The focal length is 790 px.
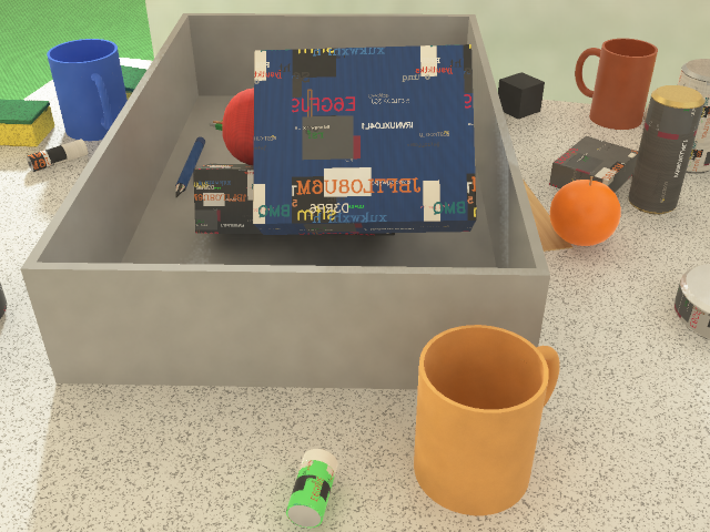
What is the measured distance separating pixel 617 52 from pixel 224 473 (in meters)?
0.787

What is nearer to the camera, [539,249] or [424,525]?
[424,525]

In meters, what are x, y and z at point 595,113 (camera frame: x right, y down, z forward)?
(0.324, -0.206, 1.069)

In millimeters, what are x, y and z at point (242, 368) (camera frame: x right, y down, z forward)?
(-93, 85, 655)

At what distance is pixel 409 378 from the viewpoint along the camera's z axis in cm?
65.6

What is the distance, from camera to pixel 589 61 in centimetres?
131.5

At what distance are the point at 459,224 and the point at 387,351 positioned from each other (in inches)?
5.94

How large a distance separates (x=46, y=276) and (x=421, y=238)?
389 millimetres

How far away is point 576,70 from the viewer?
109.1 centimetres

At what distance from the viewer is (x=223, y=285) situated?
605 millimetres

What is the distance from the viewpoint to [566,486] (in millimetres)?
581

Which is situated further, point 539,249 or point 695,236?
point 695,236

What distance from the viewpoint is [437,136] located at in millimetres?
714

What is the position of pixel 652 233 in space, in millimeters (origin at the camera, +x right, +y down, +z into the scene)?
(321, -35, 854)

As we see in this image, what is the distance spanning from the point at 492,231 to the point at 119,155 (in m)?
0.391

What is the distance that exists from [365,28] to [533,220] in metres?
0.535

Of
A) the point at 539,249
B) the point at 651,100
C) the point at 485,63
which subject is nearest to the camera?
the point at 539,249

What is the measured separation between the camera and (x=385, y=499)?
0.573 meters

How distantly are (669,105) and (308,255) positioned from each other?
399mm

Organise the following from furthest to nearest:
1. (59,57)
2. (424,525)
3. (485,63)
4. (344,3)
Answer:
1. (344,3)
2. (59,57)
3. (485,63)
4. (424,525)

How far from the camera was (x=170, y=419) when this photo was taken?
637 mm

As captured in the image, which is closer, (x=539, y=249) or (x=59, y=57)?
(x=539, y=249)

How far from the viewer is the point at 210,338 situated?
0.637 meters
